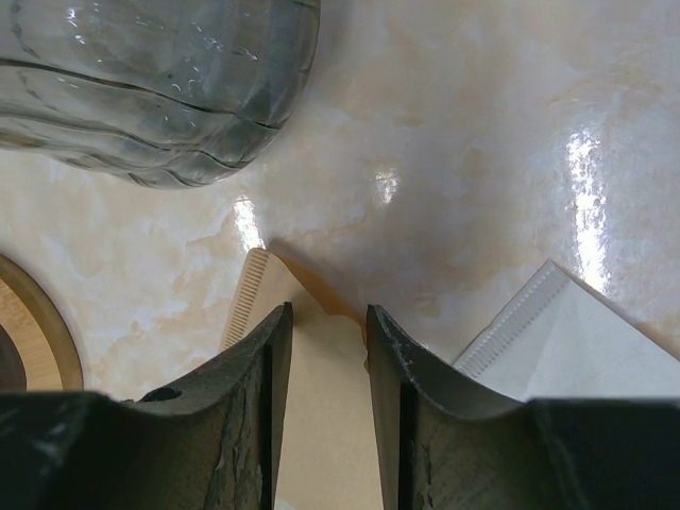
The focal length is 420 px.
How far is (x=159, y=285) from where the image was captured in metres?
0.183

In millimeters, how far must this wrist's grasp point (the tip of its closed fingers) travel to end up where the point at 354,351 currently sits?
16

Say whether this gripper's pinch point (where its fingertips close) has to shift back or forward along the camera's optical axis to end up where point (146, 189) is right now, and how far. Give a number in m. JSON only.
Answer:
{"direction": "forward", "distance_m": 0.022}

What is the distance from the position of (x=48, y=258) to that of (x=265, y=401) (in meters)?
0.178

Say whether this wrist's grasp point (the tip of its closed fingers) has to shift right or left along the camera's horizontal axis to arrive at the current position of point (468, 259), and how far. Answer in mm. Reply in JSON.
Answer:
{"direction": "right", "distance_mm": 45}

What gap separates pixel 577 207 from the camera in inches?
4.72

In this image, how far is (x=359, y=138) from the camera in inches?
5.34

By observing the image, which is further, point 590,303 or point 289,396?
point 289,396

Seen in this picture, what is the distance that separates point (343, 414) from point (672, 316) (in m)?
0.113

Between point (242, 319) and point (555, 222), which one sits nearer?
point (555, 222)

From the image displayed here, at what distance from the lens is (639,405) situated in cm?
3.4

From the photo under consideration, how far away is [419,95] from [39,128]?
0.322ft

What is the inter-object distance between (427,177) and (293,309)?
68mm

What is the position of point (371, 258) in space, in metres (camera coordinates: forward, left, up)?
(0.146, -0.011, 0.000)

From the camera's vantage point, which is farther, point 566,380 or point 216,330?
point 216,330

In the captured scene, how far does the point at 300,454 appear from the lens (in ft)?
0.577

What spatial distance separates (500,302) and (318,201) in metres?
0.070

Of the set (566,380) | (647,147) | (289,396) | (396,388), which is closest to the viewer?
(396,388)

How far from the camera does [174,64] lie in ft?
0.300

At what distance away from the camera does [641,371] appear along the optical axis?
0.124 meters

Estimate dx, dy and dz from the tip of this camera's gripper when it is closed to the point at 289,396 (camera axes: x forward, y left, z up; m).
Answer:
(0.020, 0.017, -0.036)

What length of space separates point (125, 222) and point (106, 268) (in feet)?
0.092

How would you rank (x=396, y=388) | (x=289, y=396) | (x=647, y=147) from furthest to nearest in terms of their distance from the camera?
1. (x=289, y=396)
2. (x=647, y=147)
3. (x=396, y=388)

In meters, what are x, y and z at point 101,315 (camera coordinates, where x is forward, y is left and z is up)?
(0.202, 0.116, -0.028)

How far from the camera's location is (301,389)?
0.165 m

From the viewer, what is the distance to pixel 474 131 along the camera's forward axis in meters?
0.123

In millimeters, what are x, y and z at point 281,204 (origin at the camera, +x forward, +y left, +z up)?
(152, 21, 20)
